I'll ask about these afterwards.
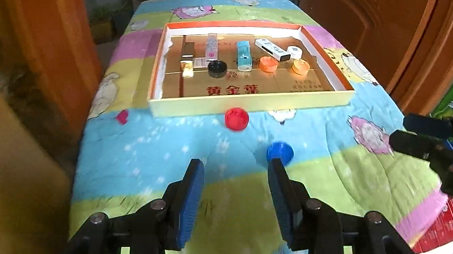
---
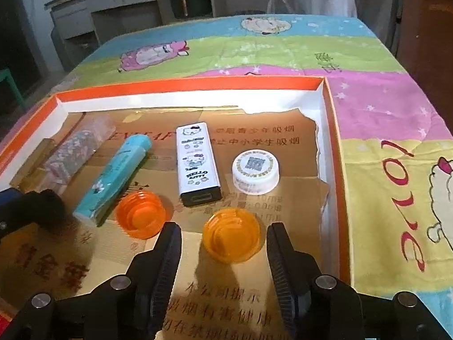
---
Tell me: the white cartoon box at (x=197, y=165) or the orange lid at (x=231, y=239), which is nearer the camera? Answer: The orange lid.
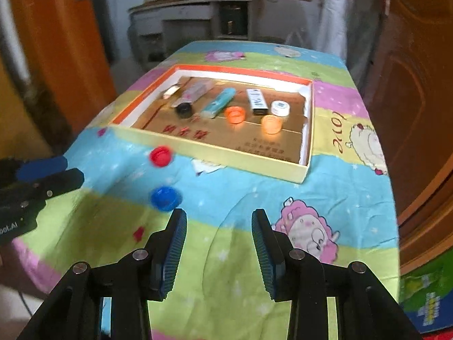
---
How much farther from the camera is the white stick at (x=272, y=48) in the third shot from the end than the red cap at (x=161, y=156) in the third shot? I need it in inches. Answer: 3.7 inches.
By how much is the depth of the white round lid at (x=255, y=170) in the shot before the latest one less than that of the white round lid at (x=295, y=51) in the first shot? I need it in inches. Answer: 8.1 inches.
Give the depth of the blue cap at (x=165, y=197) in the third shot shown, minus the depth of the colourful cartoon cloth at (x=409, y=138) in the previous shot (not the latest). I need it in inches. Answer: 1.7 inches.
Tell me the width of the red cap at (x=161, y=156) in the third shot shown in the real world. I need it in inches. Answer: 1.3 inches.
